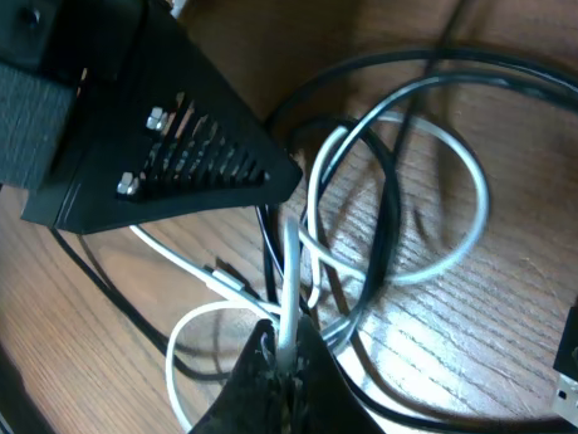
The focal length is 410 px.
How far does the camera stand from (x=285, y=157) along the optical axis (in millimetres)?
139

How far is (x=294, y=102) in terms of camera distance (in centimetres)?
17.3

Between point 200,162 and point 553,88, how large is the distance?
0.363 ft

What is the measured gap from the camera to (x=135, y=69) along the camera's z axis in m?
0.097

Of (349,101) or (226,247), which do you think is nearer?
(349,101)

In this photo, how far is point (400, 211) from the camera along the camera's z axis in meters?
0.154

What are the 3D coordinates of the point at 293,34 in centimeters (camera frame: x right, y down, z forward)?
(0.2, -7.7, 17.2)

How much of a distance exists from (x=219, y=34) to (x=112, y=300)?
17.1cm

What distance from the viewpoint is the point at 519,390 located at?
0.138m

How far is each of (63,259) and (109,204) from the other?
202mm

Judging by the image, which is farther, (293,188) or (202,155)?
(293,188)

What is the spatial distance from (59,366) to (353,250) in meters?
0.254

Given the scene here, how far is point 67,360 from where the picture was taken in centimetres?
28.8

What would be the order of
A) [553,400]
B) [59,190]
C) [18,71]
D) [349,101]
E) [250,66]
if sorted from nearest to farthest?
[18,71] → [59,190] → [553,400] → [349,101] → [250,66]

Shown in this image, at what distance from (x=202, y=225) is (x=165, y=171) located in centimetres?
9.0

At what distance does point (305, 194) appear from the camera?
173mm

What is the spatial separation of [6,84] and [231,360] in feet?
0.530

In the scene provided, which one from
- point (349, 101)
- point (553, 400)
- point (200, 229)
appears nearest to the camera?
point (553, 400)

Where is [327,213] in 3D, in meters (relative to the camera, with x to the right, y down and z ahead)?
(0.016, -0.002, 0.170)

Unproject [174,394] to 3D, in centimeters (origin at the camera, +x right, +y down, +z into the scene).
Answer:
(-6.5, 9.9, 22.6)

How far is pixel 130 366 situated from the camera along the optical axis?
0.818 ft

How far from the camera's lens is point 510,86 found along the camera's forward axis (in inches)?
5.20

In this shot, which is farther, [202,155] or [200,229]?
[200,229]
